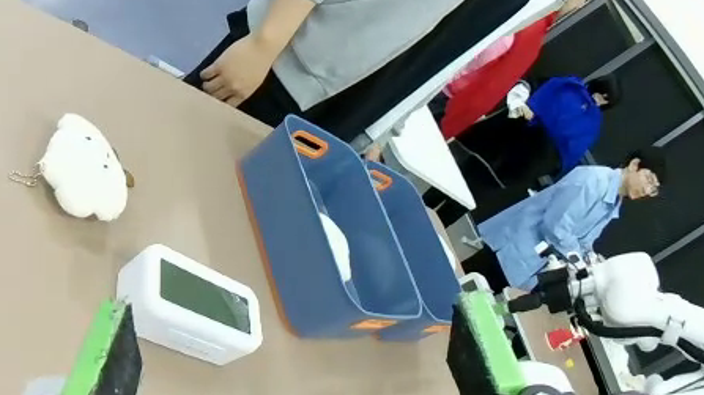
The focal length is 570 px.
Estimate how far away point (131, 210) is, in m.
0.544
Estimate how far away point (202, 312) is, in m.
0.472
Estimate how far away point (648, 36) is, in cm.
359.5
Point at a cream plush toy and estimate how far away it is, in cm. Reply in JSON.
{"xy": [82, 169], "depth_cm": 46.3}
